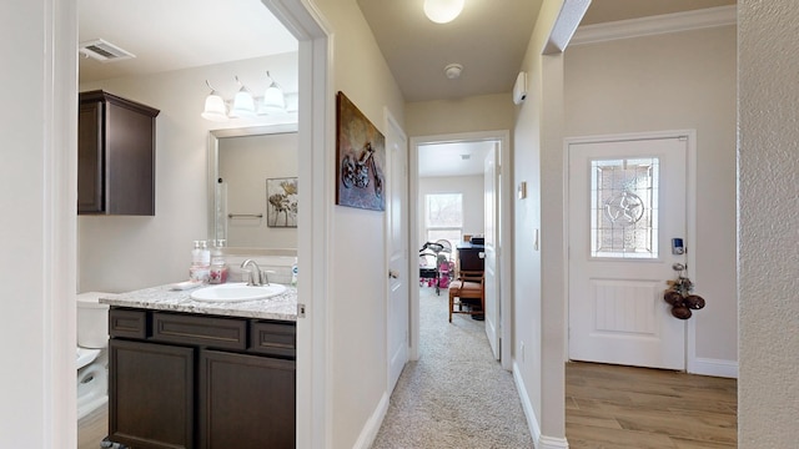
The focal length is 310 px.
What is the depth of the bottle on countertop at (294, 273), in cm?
199.8
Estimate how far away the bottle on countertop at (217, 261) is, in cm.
208.0
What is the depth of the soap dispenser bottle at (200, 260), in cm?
207.0
